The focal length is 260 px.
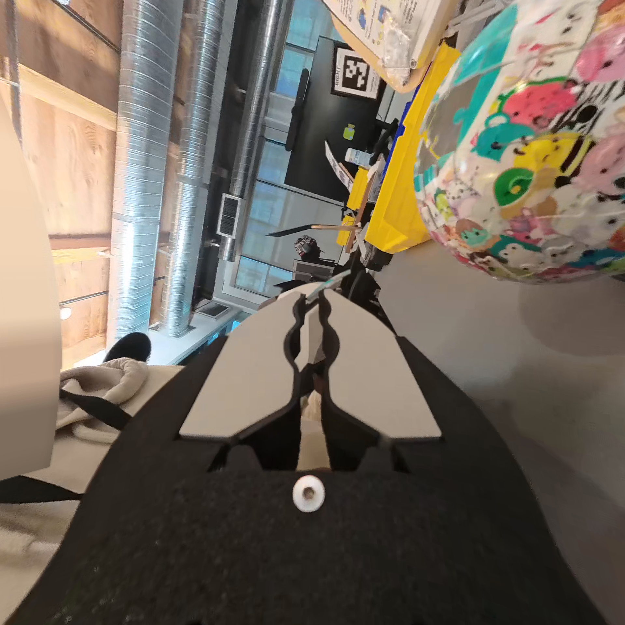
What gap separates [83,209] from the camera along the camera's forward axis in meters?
2.726

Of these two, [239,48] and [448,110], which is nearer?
[448,110]

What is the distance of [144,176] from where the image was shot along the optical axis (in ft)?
8.318

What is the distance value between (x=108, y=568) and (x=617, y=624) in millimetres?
192

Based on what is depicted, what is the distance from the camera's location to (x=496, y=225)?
0.110m

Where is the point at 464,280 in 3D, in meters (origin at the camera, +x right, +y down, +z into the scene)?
(0.184, -0.039, 0.319)

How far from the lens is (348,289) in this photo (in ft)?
6.206

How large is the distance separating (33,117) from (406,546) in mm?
3498

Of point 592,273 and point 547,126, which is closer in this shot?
point 547,126

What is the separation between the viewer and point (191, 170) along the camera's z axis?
10.224 feet

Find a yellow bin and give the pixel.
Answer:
(402, 189)

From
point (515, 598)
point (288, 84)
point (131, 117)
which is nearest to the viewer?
point (515, 598)

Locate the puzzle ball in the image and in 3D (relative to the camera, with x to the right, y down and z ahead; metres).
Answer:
[527,162], at (0.076, -0.053, 0.092)

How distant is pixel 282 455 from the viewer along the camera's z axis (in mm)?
169

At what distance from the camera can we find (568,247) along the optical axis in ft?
0.332

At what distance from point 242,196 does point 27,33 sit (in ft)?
9.044

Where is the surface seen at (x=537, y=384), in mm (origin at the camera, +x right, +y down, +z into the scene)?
(153, 49, 178)

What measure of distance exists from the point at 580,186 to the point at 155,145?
3.327 m

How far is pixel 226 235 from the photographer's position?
459.5 cm
